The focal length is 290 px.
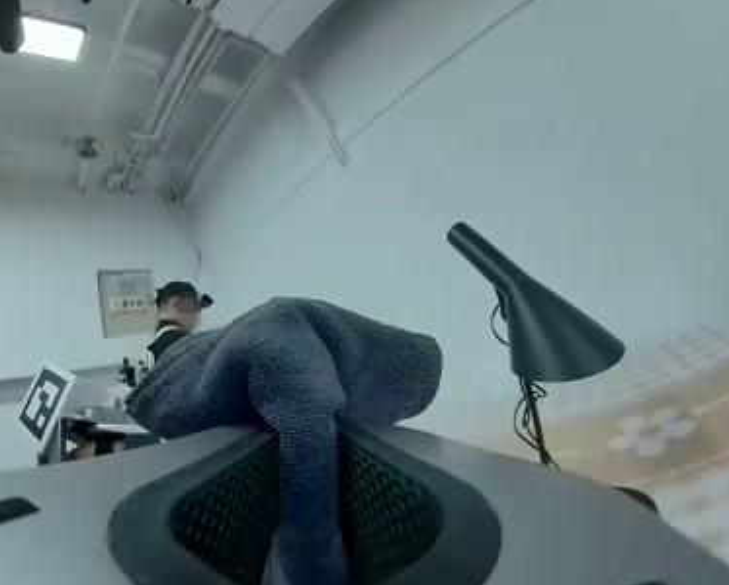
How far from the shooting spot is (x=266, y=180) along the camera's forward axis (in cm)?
189.6

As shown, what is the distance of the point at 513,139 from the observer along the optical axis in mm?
1058

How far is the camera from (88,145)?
1338 mm

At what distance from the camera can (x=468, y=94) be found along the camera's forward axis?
112.9cm

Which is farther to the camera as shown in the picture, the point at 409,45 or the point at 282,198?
the point at 282,198

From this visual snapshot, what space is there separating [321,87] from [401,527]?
80.28 inches

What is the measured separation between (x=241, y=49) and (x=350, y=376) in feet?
8.507

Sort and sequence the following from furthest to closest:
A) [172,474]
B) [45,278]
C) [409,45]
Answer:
[45,278], [409,45], [172,474]

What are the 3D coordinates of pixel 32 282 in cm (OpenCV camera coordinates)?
(-237.7, -2.2, 132.3)

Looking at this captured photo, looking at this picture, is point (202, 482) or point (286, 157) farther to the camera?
point (286, 157)

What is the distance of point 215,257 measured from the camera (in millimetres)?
2337

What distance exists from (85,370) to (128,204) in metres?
1.553

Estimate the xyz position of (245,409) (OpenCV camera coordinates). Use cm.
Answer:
(-4.2, 4.4, 9.8)

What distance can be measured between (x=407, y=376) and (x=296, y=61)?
7.679 ft

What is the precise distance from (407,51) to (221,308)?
7.480ft

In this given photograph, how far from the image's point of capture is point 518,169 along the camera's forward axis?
1.064 m

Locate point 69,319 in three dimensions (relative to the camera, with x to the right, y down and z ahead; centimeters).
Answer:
(-212.9, 24.9, 150.9)

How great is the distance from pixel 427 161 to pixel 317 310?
1.343 m

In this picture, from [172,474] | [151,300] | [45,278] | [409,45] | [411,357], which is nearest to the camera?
[172,474]

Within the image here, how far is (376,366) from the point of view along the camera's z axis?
0.117m

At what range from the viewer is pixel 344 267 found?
1.581m

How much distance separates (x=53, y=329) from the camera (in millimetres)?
1401

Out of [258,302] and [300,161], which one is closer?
[300,161]
